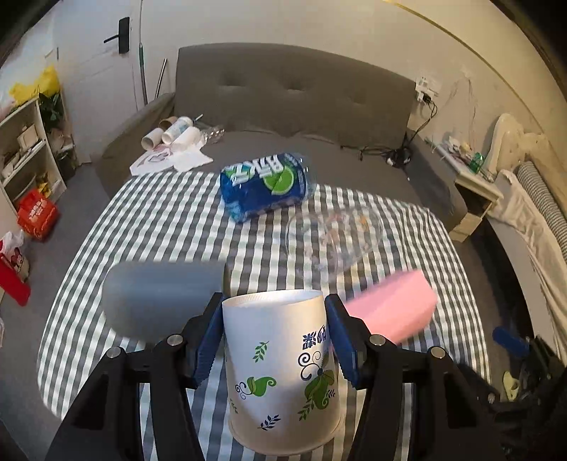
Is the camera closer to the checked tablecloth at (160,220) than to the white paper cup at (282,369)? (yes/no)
No.
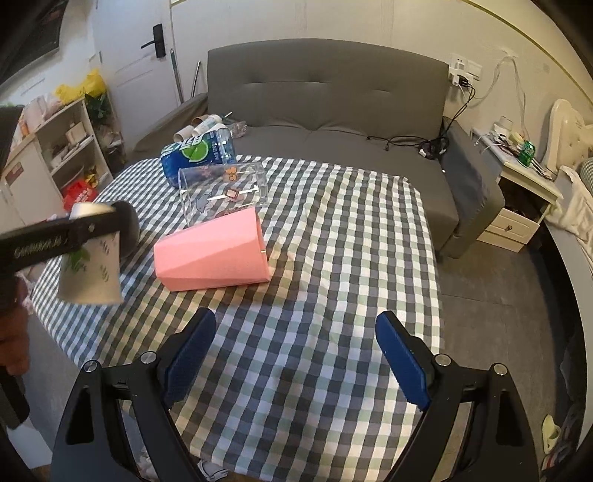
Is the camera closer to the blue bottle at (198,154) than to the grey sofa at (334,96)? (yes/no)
Yes.
